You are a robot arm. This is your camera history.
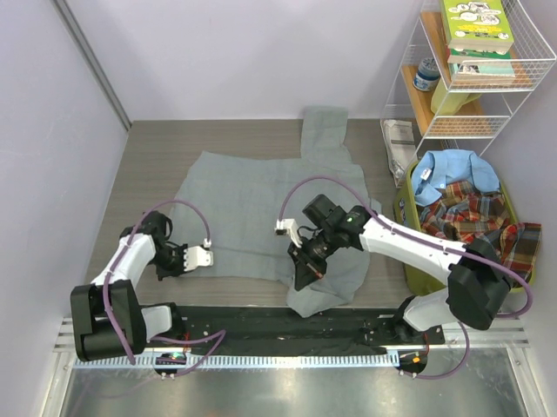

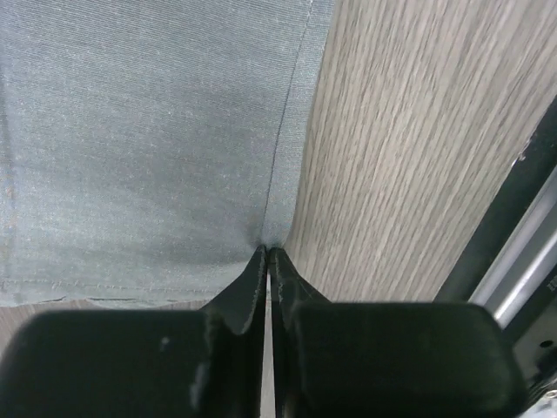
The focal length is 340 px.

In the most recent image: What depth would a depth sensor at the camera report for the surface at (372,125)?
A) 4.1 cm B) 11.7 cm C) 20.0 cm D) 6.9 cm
B)
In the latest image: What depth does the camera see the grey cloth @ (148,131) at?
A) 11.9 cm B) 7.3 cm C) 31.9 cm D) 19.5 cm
A)
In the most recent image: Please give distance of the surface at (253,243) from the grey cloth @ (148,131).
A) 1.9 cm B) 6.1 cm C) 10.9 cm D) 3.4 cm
B)
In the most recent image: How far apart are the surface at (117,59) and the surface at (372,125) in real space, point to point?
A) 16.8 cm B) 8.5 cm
B)
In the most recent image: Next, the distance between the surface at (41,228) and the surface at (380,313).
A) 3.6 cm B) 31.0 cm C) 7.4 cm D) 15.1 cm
D)
